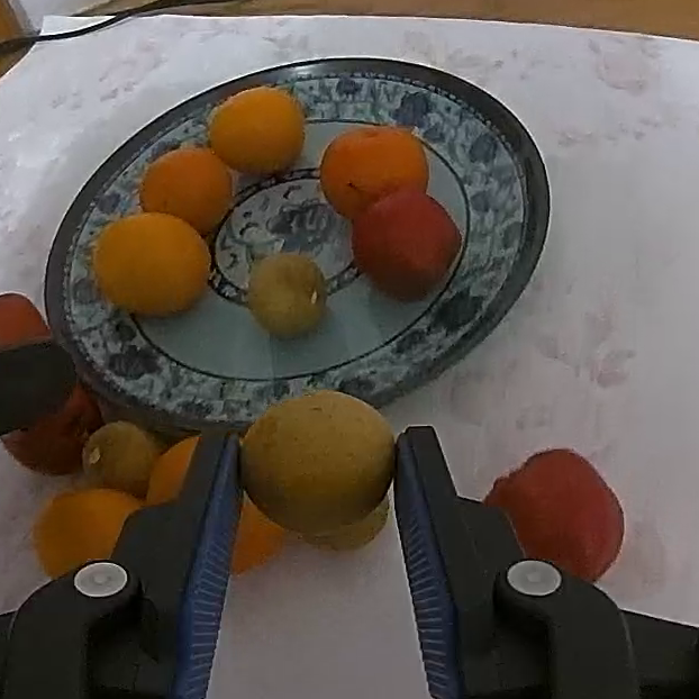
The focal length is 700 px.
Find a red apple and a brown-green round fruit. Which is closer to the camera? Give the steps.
Red apple: pixel (566, 517), depth ≈ 13.4 cm
Brown-green round fruit: pixel (317, 461), depth ≈ 11.0 cm
Comparison: 11.0 < 13.4
Answer: brown-green round fruit
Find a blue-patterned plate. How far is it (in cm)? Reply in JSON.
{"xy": [192, 370], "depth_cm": 21.0}
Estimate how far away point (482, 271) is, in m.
0.205
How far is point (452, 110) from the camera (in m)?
0.255
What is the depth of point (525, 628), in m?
0.072
